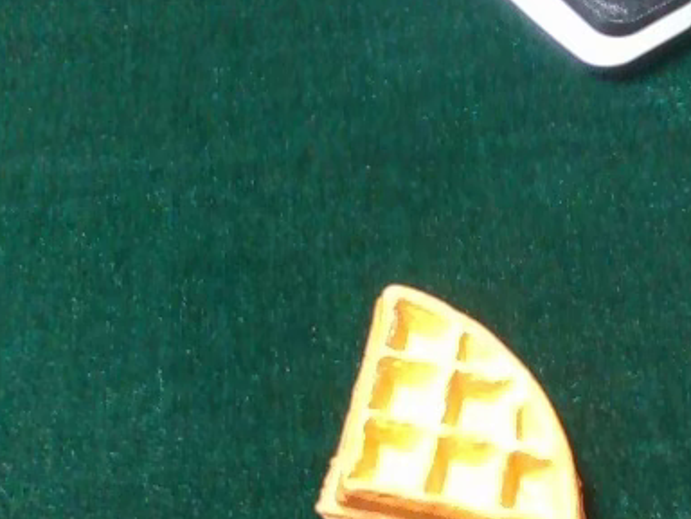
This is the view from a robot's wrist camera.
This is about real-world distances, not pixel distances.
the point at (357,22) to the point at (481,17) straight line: 2.2 in
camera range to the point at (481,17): 19.2 in
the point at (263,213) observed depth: 17.1 in
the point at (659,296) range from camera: 16.2 in
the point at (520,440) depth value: 13.7 in
